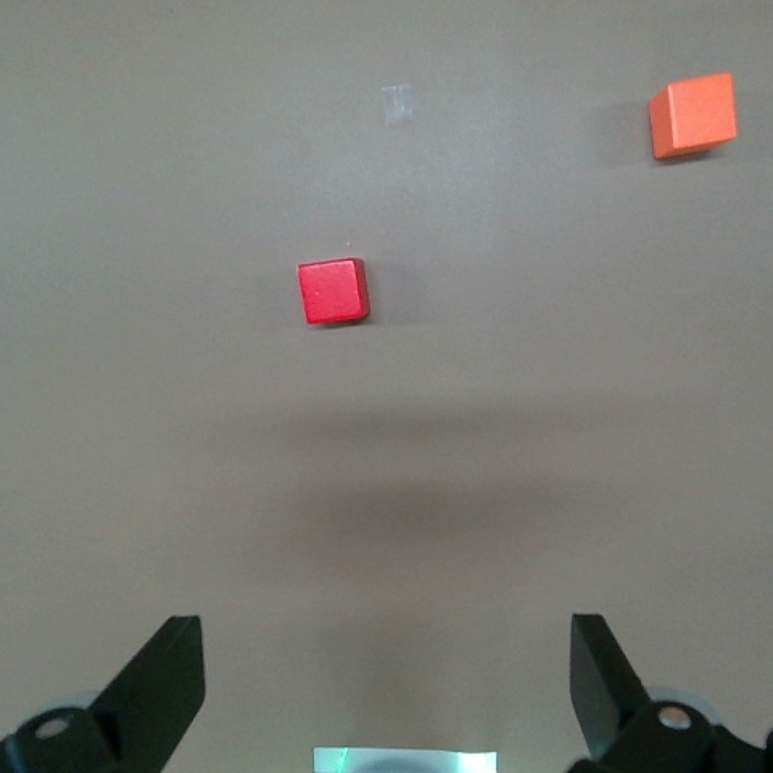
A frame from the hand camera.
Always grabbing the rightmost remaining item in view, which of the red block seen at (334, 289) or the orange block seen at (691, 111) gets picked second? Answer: the red block
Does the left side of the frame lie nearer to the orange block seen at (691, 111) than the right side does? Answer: no
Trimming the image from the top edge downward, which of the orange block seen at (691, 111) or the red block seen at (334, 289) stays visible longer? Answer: the red block
